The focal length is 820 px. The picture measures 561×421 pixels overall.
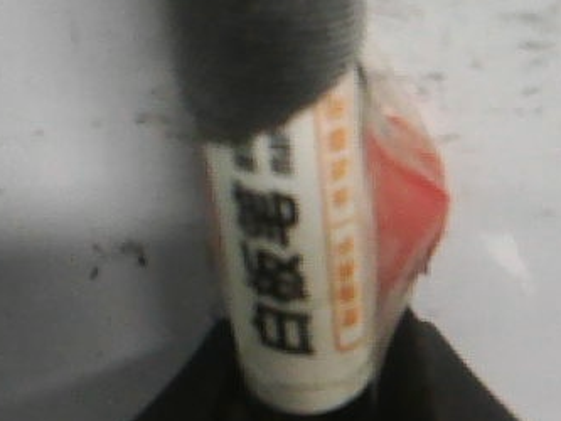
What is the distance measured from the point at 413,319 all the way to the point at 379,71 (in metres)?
0.035

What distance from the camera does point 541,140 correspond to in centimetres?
10.7

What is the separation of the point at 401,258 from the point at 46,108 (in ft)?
0.159

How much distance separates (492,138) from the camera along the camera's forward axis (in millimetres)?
108

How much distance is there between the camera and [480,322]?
125mm

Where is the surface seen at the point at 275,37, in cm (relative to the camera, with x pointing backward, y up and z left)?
(-7.3, 1.5, 0.0)

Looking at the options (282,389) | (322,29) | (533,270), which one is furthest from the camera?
(533,270)

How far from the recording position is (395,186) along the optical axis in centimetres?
9.6

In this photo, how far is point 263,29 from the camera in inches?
2.87

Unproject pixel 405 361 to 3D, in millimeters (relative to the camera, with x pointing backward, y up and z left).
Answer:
(-106, -19, -16)

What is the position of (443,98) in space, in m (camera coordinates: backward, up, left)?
(-0.104, 0.014, -0.021)

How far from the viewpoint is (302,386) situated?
94mm

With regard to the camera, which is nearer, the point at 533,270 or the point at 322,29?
the point at 322,29

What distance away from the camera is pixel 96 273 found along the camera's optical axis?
119 millimetres

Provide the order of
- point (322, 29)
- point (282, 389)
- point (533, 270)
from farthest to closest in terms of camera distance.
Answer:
point (533, 270) > point (282, 389) > point (322, 29)

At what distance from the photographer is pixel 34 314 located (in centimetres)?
12.4

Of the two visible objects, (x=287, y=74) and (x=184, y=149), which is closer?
(x=287, y=74)

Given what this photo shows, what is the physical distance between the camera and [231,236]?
86 millimetres

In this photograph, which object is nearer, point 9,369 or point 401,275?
point 401,275

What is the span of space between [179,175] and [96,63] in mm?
18

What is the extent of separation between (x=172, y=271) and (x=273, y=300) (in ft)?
0.110

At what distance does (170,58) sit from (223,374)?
0.040 meters

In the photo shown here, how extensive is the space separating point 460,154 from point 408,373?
1.16 inches
